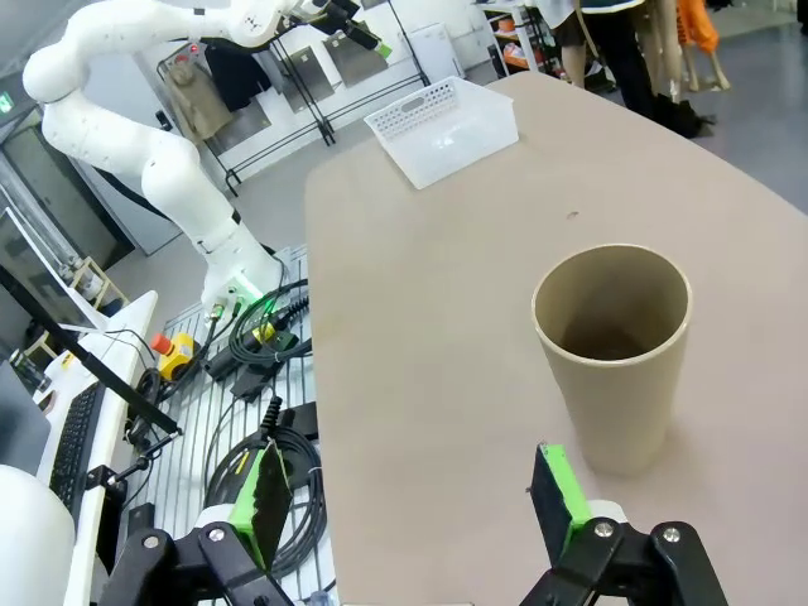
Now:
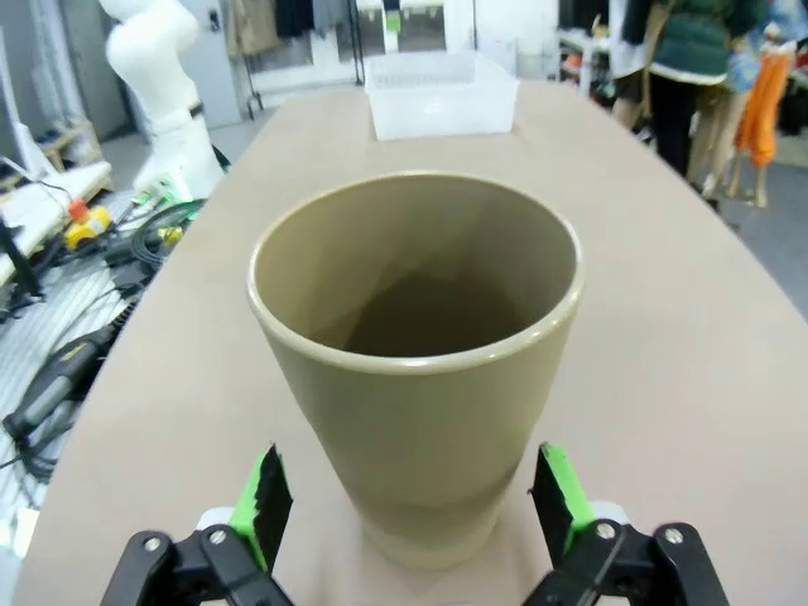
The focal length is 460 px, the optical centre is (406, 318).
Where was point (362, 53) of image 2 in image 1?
[312, 96]
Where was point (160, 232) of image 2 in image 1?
[254, 333]
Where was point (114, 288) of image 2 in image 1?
[236, 397]
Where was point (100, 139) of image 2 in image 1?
[103, 269]
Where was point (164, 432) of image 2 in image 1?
[411, 478]
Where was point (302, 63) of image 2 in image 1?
[260, 127]
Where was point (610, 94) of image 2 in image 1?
[552, 44]
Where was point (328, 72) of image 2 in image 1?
[288, 126]
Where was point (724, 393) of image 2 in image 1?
[762, 291]
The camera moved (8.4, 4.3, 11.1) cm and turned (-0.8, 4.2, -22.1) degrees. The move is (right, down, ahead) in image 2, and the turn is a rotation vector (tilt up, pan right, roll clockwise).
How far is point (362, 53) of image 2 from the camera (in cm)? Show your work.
Match in image 1: (312, 96)
Lens distortion: too large to triangulate
Depth by eye ≈ 333.6 cm
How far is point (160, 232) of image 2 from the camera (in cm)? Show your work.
Match in image 1: (254, 333)
Lens distortion: too large to triangulate
Depth by eye ≈ 70.0 cm
